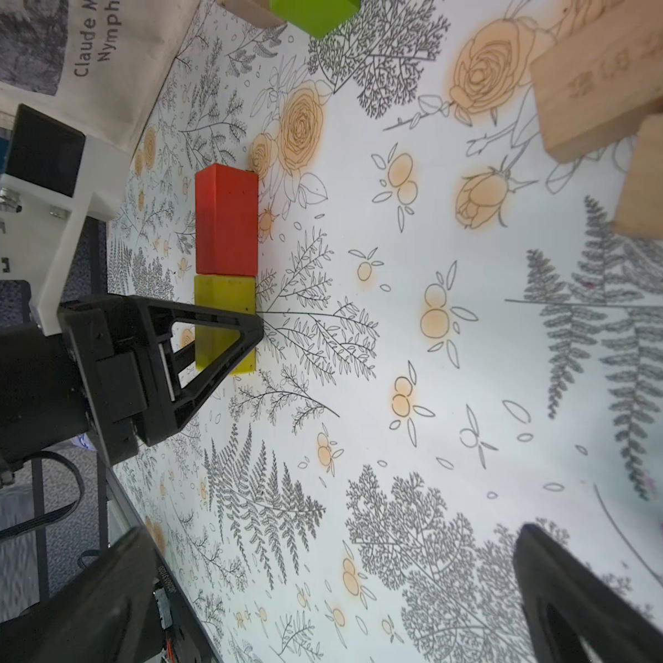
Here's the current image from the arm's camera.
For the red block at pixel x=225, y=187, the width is 37 millimeters.
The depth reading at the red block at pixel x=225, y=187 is 220 millimeters.
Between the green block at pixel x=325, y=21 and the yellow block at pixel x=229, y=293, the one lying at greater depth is the yellow block.
